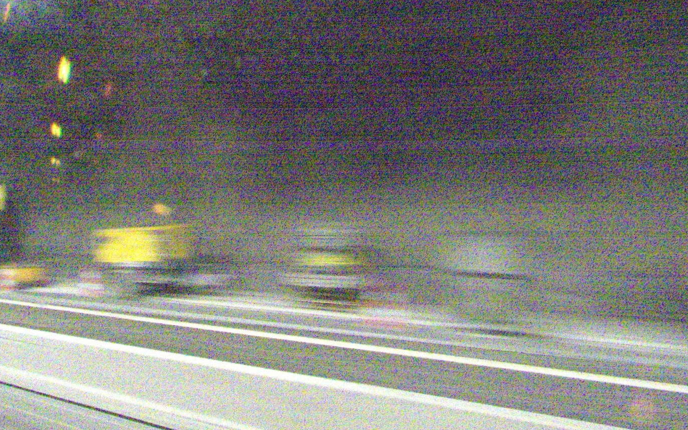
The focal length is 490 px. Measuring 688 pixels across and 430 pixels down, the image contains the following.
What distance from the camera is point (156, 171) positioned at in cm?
1362

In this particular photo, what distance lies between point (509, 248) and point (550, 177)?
2.63 meters

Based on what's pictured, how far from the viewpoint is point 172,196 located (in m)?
13.5

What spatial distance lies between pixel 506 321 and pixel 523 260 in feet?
3.21

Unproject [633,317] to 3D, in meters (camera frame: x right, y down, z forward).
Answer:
(4.74, 1.63, 8.71)

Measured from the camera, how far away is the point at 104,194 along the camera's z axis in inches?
582

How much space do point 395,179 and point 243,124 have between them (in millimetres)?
3927

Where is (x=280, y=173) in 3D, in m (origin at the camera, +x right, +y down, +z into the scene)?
(-1.55, -0.97, 11.83)

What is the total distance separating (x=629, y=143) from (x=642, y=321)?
2.84 meters

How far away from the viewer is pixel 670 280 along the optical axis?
28.5ft

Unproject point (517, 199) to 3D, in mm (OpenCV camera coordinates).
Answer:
(3224, -268, 9744)

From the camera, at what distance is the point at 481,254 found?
7515 mm

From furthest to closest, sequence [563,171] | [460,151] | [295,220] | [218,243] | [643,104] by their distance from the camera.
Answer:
[218,243]
[295,220]
[460,151]
[563,171]
[643,104]

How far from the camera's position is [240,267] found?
1238cm

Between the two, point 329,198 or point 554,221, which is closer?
point 554,221

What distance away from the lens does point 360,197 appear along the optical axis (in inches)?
437

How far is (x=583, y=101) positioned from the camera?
8946 millimetres

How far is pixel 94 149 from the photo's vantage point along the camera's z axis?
14.3 meters

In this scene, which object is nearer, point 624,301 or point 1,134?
point 624,301

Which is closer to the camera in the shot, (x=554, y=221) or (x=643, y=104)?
(x=643, y=104)

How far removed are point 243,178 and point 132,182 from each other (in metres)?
4.12

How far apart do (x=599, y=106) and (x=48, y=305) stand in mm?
10986

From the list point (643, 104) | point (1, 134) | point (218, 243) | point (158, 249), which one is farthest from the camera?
point (1, 134)
